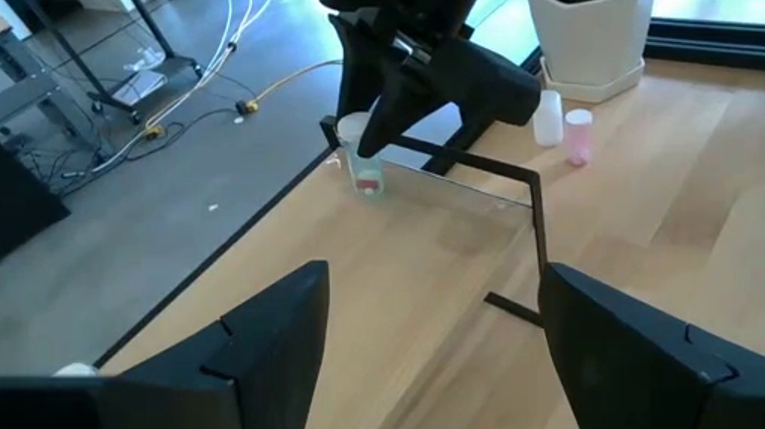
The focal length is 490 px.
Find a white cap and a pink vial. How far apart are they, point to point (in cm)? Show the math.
White cap: pixel (350, 128), depth ≈ 34.0 cm
Pink vial: pixel (576, 117), depth ≈ 52.5 cm
Offset across the image ≈ 23.4 cm
Depth offset = 52.5 − 34.0 = 18.5 cm
Distance = √(offset across the image² + depth offset²) = √(23.4² + 18.5²) = 29.8 cm
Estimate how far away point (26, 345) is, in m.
1.87
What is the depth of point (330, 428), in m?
0.26
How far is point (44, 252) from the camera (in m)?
2.32
